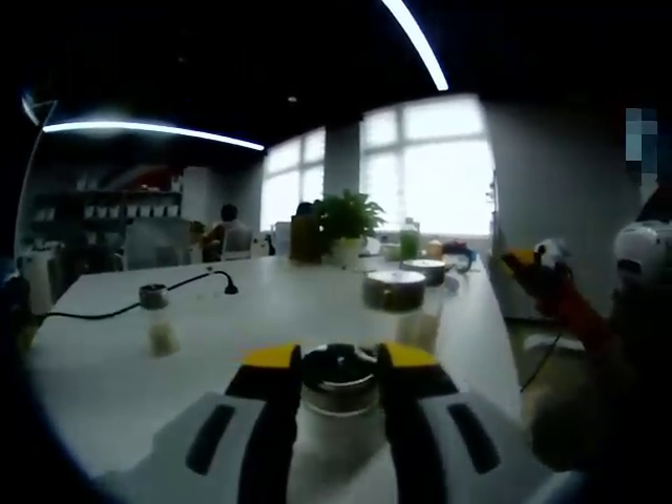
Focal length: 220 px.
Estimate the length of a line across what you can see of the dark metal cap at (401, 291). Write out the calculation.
Physical size ≈ 5.0 cm
Edges: (362, 291), (423, 291)
Size in the image = 423 − 362 = 61 px
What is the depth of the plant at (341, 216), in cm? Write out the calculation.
Physical size ≈ 31.4 cm
Edges: (320, 222), (381, 207)
Size in the image = √((381 − 320)² + (222 − 207)²) = 63 px
Depth = focal length × physical size ÷ size in the image = 220 × 31.4 ÷ 63 = 109.7 cm
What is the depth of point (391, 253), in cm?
123.3
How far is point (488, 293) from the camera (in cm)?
51.6
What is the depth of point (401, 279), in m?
0.17
